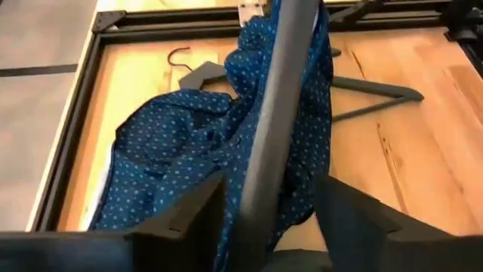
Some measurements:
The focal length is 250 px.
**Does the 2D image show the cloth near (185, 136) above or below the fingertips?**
Above.

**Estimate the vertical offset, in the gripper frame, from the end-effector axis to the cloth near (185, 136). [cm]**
6.9 cm down.

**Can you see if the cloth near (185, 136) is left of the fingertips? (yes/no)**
Yes.

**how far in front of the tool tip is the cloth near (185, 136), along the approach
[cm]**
25.5 cm.

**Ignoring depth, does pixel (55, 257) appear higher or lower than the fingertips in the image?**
Lower.

